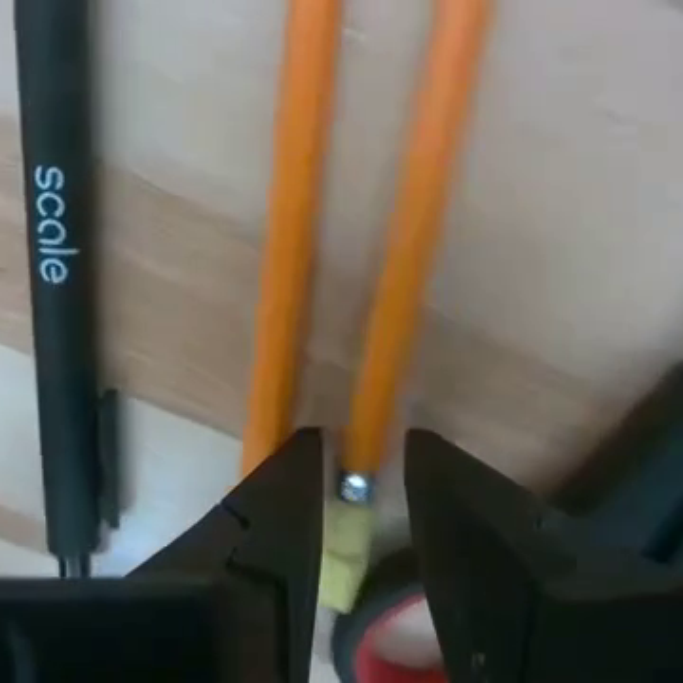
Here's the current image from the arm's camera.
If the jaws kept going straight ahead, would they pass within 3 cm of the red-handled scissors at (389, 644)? nope
